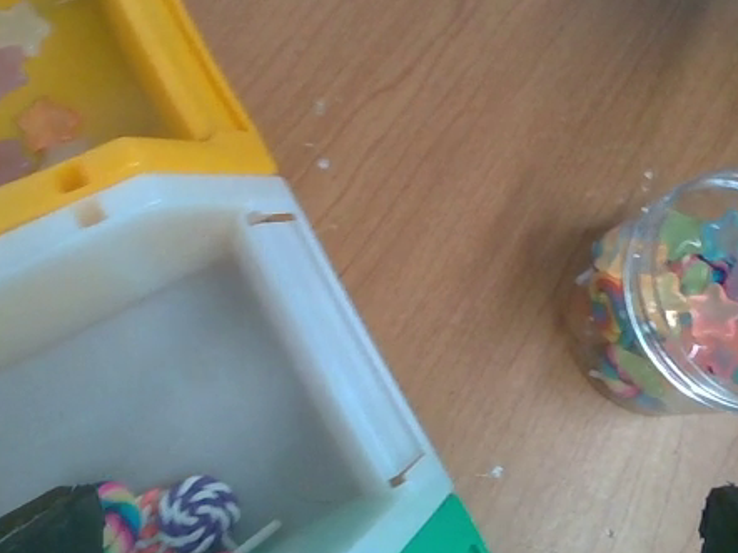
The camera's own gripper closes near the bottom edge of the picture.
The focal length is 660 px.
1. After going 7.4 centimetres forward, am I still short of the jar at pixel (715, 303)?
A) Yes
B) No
A
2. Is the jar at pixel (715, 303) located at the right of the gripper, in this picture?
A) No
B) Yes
B
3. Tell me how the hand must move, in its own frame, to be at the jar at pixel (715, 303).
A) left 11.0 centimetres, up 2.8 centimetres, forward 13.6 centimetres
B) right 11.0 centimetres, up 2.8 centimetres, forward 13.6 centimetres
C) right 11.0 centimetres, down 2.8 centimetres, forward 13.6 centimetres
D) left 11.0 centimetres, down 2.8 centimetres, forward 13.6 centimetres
C
